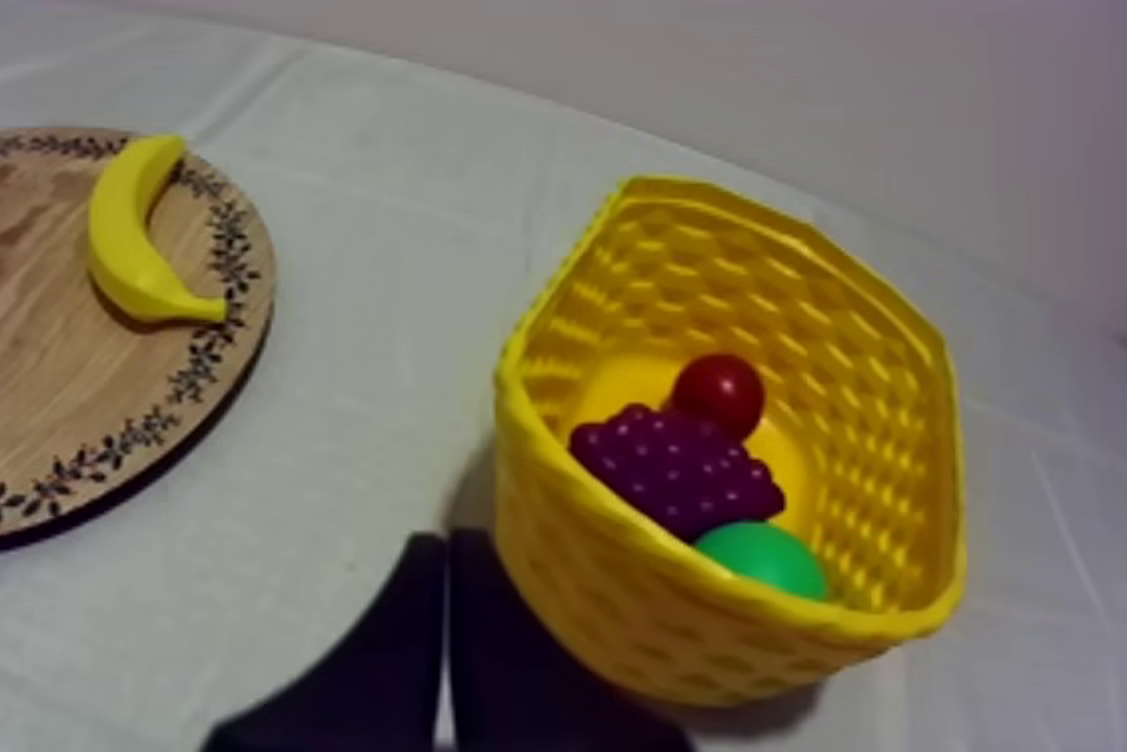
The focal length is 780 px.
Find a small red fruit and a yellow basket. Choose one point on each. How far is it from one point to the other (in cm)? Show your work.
Small red fruit: pixel (718, 395), depth ≈ 35.2 cm
Yellow basket: pixel (624, 583), depth ≈ 22.2 cm
Difference in the image plane ≈ 8.7 cm
Depth difference = 35.2 − 22.2 = 13.0 cm
Distance = √(difference in the image plane² + depth difference²) = √(8.7² + 13.0²) = 15.6 cm
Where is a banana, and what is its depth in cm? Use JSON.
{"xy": [140, 227], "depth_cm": 35.3}
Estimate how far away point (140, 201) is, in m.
0.370
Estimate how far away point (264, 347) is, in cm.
35.6
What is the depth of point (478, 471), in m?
0.337
